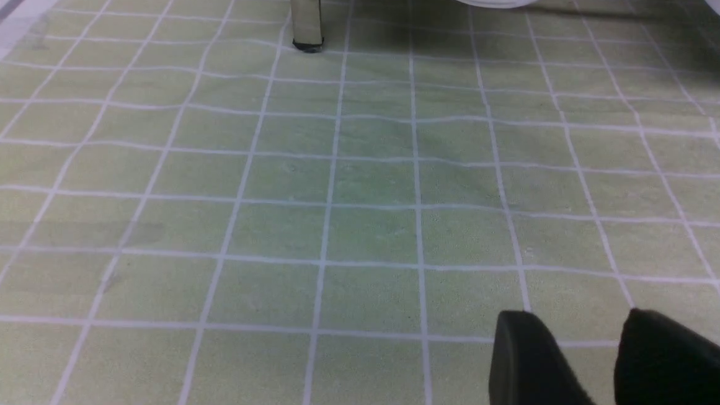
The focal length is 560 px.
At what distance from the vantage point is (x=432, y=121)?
0.397m

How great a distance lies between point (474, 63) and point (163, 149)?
0.253 metres

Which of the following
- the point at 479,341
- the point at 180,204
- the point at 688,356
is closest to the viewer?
the point at 688,356

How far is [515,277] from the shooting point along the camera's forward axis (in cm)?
29.4

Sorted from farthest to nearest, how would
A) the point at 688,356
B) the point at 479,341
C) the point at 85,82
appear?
the point at 85,82, the point at 479,341, the point at 688,356

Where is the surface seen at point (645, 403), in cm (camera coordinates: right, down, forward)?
(5.4, 3.8, 10.4)

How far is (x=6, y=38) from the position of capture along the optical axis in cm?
46.1

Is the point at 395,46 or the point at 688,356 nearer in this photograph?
the point at 688,356

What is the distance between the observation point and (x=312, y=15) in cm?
44.2

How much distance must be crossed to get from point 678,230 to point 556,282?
0.299ft

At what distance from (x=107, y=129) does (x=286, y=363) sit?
0.721ft

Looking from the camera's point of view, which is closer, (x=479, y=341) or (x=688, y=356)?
(x=688, y=356)

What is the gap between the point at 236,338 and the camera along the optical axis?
260 millimetres

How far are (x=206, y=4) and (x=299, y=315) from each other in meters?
0.360

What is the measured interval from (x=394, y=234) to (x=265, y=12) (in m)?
0.293

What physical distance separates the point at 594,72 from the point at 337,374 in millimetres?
340

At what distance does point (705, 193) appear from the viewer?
0.349 meters

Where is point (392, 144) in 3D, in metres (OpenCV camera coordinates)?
(0.022, -0.039, 0.376)

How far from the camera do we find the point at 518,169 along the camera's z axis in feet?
1.183

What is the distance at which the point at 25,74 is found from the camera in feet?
1.389

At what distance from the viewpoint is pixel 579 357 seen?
0.260 meters

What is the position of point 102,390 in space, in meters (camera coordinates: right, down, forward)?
(-0.110, 0.080, 0.240)

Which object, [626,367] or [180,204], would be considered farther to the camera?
[180,204]
